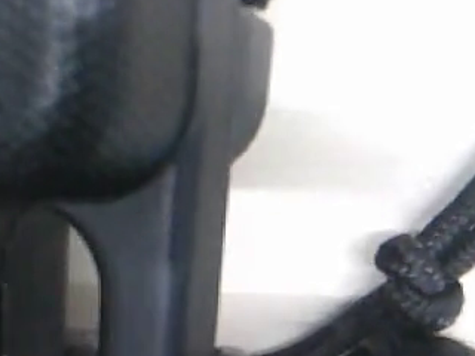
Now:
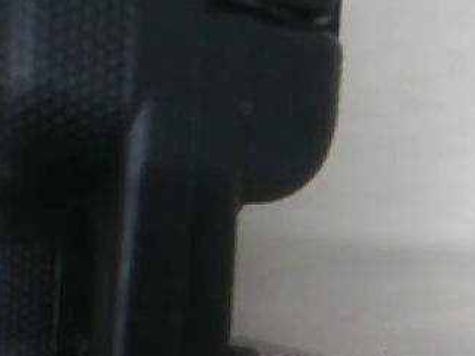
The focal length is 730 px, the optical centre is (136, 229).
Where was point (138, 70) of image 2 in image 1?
moved
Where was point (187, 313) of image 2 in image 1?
moved
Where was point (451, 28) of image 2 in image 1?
out of view
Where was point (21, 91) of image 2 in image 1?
moved
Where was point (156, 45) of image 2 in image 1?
moved
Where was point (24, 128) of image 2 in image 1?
moved
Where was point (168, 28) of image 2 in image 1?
moved
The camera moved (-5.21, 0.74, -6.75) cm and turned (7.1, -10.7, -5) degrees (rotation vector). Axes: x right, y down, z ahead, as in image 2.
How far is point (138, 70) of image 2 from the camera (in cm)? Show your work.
Match in image 1: it moved, so can't triangulate
Estimated depth ≈ 9.8 cm
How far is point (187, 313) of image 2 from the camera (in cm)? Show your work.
Match in image 1: it moved, so can't triangulate
Estimated depth ≈ 10.1 cm
